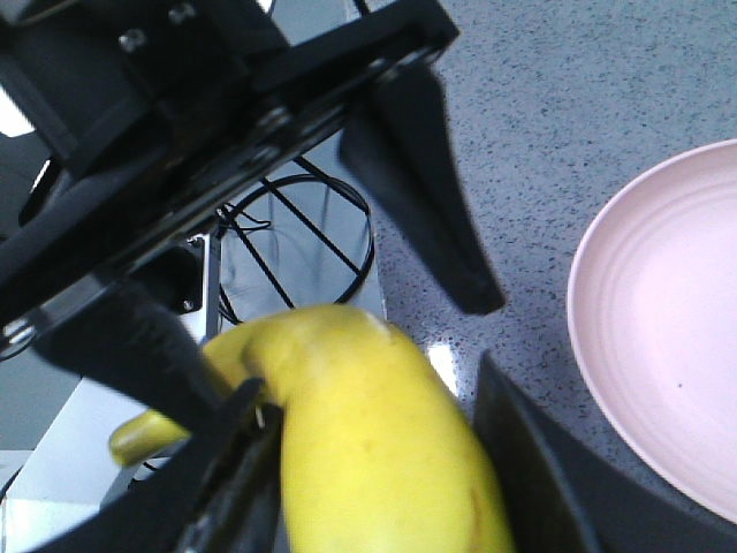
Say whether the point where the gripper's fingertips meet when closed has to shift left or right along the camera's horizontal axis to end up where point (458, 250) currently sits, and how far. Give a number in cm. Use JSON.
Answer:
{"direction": "right", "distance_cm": 2.5}

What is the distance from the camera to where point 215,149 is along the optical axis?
5.33 inches

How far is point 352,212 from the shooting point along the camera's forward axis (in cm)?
150.5

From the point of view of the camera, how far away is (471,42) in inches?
16.99

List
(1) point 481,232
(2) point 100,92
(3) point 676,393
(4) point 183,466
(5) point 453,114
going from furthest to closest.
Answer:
(5) point 453,114, (1) point 481,232, (3) point 676,393, (2) point 100,92, (4) point 183,466

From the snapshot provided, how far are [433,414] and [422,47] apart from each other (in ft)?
0.342

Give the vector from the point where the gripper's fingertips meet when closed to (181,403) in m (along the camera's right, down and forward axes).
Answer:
(-0.052, 0.005, 0.034)

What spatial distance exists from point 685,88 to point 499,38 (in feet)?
0.440

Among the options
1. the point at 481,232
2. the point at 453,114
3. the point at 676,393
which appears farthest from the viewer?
the point at 453,114

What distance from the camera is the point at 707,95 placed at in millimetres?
348

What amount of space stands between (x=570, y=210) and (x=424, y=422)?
0.897 feet

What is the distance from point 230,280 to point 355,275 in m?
0.345

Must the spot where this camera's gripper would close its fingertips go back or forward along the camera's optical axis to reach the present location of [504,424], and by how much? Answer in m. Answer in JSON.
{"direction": "back", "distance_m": 0.023}

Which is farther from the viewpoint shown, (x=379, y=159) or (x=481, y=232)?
(x=481, y=232)

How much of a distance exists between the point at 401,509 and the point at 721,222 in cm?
29.1

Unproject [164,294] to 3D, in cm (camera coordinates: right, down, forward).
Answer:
(-18.7, 2.9, 53.0)

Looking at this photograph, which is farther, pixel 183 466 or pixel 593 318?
pixel 593 318

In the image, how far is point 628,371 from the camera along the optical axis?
0.278 m

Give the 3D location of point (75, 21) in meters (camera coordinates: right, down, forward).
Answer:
(-0.061, -0.051, 0.121)

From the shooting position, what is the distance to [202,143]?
0.130 m

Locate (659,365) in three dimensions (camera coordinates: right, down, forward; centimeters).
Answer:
(14.3, 5.0, 27.8)

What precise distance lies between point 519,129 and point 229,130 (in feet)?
0.937

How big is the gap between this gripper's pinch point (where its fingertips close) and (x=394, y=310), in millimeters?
225

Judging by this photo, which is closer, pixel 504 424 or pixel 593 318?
pixel 504 424

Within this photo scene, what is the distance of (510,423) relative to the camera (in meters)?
0.091

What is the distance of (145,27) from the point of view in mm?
115

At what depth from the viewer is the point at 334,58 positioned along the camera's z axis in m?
0.135
